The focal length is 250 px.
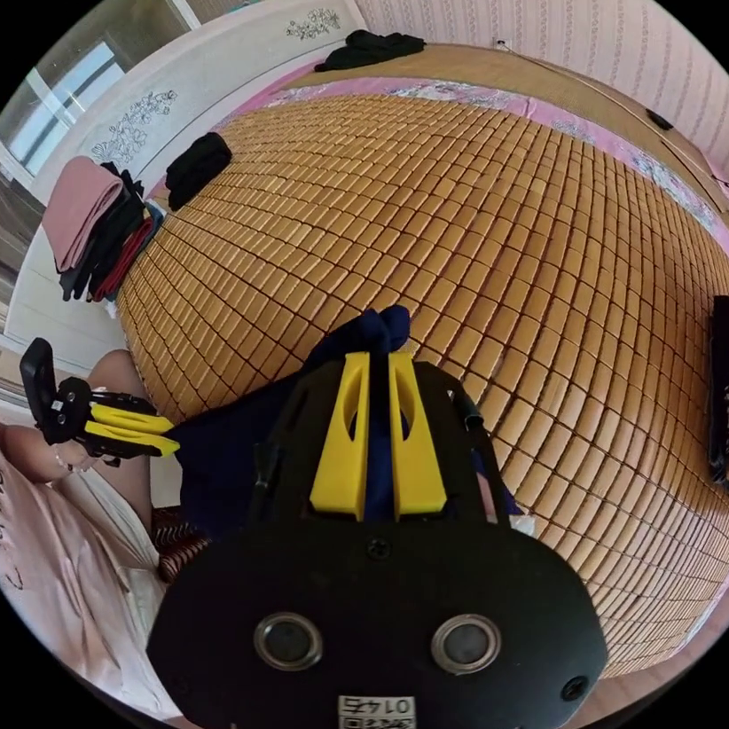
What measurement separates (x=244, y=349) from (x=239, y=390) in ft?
0.159

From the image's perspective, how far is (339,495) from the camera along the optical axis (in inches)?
2.43

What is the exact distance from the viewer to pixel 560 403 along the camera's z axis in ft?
0.591

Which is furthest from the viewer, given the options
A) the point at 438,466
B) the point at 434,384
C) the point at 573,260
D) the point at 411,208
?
the point at 411,208

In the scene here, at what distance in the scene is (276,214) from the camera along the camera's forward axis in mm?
328

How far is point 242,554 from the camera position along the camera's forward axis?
0.142ft

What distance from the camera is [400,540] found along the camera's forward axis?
0.047 m

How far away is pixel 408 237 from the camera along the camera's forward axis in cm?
25.8

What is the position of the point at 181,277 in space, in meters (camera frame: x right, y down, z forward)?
(-0.327, -0.150, 0.357)

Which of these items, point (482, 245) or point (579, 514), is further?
point (482, 245)

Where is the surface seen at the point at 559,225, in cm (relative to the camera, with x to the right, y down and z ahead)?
(23.4, -16.7, 21.2)

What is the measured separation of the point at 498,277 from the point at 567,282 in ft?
0.262

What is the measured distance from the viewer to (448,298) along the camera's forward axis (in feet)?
0.758

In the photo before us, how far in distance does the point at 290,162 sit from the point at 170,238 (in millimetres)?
317

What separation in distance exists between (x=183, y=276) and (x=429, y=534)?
49.4 centimetres

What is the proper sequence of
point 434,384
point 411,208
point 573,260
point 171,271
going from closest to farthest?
1. point 434,384
2. point 573,260
3. point 411,208
4. point 171,271

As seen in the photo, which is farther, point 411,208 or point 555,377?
point 411,208

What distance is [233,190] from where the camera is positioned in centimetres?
39.6

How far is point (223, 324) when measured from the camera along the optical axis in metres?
0.298

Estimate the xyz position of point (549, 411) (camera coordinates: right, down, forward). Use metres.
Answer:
(0.165, 0.044, 0.182)

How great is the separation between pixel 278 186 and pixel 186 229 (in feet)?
0.772

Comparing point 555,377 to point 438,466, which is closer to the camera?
point 438,466

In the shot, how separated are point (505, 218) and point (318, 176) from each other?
0.960 ft
